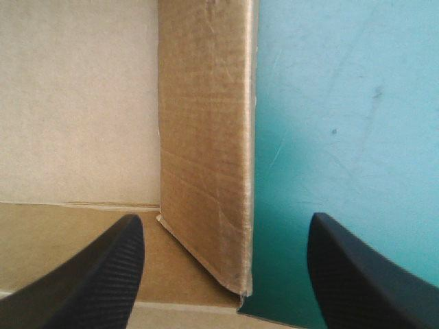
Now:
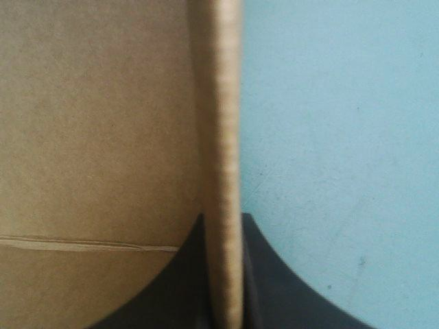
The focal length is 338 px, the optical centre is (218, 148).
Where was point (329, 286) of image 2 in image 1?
[334, 131]
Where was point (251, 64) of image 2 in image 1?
out of view
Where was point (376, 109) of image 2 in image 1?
out of view
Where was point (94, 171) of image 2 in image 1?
out of view
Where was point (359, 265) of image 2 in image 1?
[374, 98]
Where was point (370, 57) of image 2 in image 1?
out of view
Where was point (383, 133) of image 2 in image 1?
out of view
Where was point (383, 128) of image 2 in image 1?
out of view
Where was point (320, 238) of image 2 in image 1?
[319, 73]
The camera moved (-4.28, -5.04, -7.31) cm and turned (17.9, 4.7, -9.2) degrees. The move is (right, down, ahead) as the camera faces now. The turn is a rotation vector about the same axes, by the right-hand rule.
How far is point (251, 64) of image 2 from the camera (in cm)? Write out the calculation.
Same point in image 1: out of view, so can't triangulate
Depth by eye ≈ 34.8 cm
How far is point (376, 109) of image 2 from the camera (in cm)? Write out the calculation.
Same point in image 1: out of view, so can't triangulate
Depth by eye ≈ 33.8 cm
